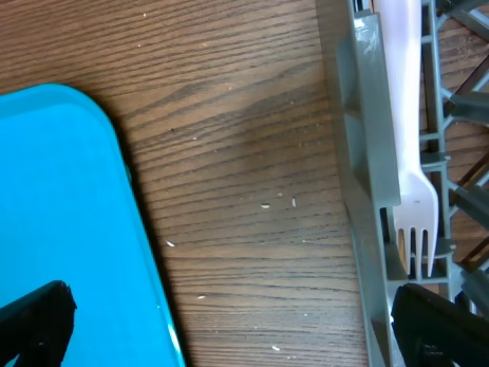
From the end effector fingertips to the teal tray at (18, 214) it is 10.4 inches.
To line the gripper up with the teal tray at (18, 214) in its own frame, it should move 7.2 inches left and 3.1 inches down.
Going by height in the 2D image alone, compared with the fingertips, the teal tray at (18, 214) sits higher.
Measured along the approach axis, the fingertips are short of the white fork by 4.4 inches.
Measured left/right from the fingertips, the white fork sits 3.2 inches right.
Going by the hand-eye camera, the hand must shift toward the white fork up.
